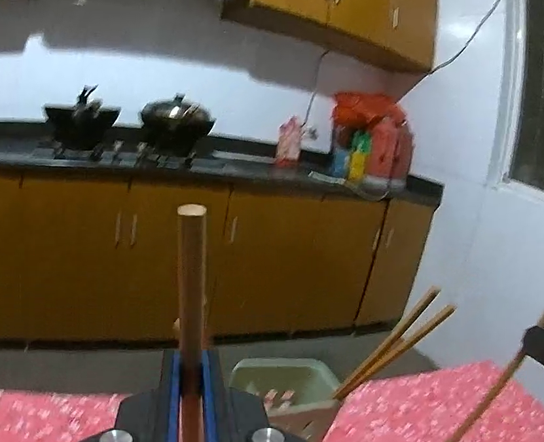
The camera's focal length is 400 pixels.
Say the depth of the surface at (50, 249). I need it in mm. 1246 mm
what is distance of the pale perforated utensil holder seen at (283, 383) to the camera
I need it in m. 0.354 m
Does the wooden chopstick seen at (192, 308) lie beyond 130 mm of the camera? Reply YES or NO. NO
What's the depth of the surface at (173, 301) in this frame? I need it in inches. 60.2 in
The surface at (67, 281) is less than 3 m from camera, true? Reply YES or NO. YES
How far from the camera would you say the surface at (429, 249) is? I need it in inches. 81.7 in
